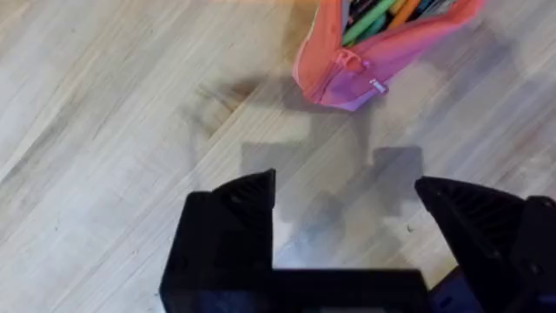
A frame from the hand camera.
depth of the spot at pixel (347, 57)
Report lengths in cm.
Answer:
23.1
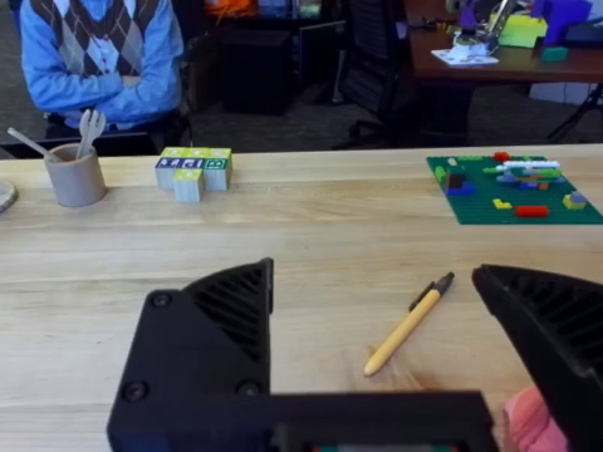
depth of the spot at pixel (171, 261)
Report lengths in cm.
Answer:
45.8
